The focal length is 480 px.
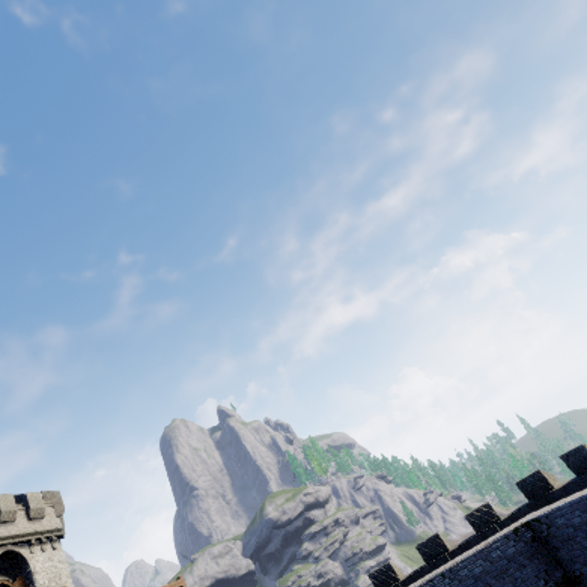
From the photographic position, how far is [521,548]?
19842mm

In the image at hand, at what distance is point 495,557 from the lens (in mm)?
19955

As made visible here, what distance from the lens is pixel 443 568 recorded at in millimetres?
20541

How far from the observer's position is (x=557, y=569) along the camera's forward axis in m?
19.3

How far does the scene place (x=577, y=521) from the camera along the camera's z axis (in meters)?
18.5

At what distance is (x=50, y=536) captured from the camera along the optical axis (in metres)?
31.9

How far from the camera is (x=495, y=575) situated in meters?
19.8

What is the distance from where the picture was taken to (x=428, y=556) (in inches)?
960
